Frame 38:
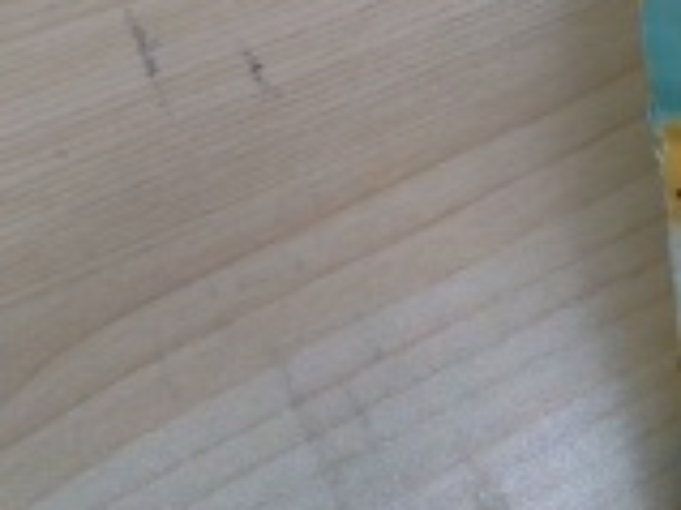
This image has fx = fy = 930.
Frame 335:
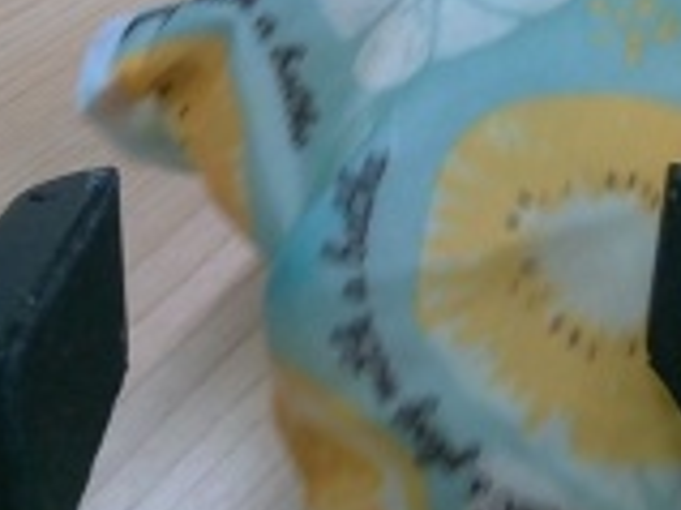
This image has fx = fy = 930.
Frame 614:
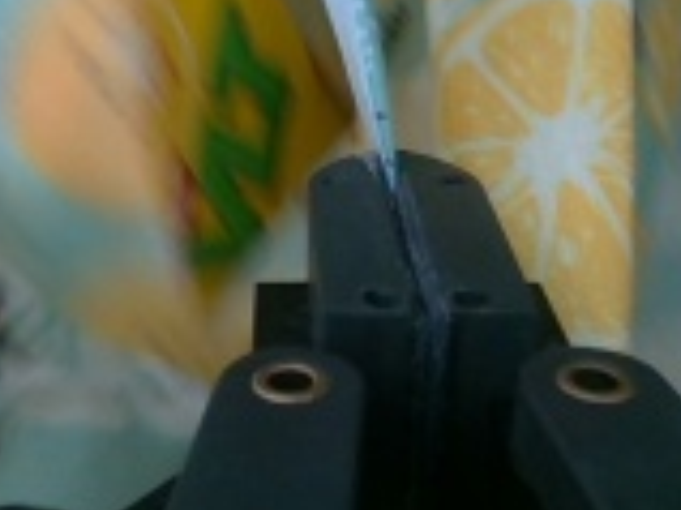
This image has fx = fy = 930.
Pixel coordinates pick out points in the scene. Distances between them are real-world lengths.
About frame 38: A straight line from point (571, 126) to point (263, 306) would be 7.0 cm long.
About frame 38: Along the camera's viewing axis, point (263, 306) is 17.0 cm out.
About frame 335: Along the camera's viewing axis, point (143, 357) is 20.2 cm out.
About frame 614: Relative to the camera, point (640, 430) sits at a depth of 6.9 cm.
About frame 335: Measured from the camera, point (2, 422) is 6.9 cm away.
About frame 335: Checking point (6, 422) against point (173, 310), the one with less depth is point (6, 422).
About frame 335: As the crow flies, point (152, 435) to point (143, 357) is 1.7 cm.
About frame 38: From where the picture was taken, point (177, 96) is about 19.7 cm away.
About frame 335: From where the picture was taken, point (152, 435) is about 19.6 cm away.
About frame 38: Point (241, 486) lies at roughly 15.4 cm from the camera.
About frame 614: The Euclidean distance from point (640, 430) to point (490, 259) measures 2.4 cm.
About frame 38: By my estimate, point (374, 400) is 15.9 cm from the camera.
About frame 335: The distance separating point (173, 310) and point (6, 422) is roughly 13.8 cm.
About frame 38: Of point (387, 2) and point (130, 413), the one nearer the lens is point (130, 413).
